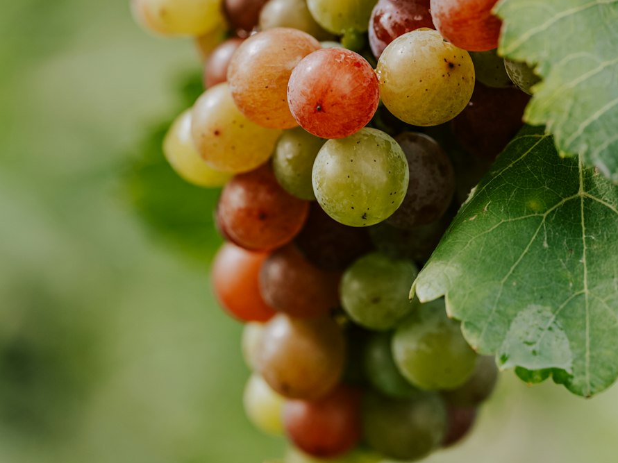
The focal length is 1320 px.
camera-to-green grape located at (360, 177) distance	20 cm.
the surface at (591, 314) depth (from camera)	19 cm.
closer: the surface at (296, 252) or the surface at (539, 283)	The surface at (539, 283).
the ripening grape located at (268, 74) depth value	20 cm.
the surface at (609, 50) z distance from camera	18 cm.
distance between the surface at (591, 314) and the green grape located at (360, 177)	4 cm.
